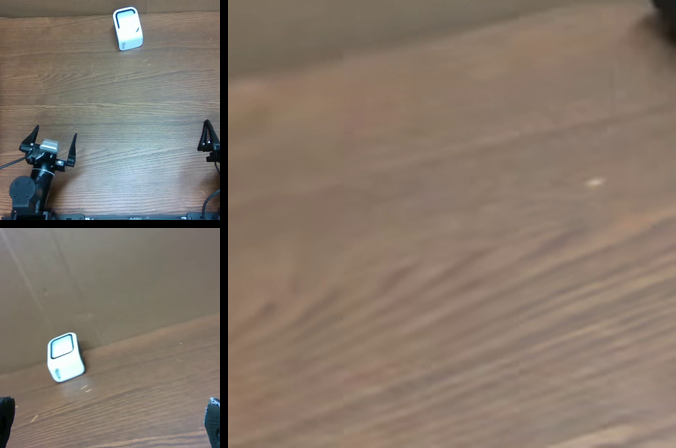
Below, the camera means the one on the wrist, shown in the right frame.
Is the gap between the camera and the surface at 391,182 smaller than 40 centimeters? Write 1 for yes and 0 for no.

0

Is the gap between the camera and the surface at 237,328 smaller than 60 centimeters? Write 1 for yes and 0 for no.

1

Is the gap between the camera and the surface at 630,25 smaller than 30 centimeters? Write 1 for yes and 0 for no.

0

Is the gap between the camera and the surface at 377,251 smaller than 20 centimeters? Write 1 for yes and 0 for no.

0

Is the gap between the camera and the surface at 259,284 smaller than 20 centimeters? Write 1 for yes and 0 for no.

0

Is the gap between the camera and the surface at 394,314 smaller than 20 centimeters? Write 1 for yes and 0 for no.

0

